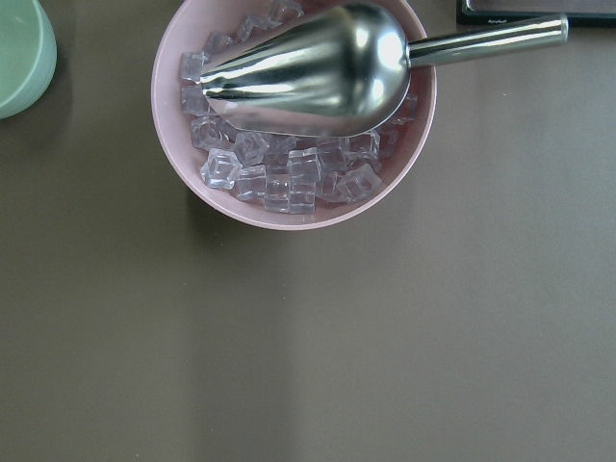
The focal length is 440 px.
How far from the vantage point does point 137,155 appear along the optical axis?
1.344ft

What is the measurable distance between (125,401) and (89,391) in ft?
0.11

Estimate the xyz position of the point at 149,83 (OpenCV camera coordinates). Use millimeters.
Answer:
(-148, -136, 412)

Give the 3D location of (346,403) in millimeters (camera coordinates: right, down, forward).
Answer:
(33, 152, 388)

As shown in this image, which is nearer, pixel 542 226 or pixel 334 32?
pixel 334 32

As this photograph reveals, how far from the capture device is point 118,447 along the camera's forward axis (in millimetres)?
396

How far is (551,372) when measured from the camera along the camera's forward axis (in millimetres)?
380

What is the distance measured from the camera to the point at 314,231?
0.40 meters

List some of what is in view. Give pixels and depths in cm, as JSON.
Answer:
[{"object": "ice bowl", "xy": [299, 219], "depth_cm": 32.3}]

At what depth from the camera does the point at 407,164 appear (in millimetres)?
300

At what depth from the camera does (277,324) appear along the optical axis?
1.295 feet

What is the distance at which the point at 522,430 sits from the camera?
379 mm

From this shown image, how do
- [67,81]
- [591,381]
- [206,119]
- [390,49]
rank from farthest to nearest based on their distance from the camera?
[67,81] > [591,381] > [206,119] > [390,49]

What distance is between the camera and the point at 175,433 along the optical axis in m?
0.39

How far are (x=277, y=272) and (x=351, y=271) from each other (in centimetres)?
6.6

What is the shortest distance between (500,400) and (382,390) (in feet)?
0.33

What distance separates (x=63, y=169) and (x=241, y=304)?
0.21 metres
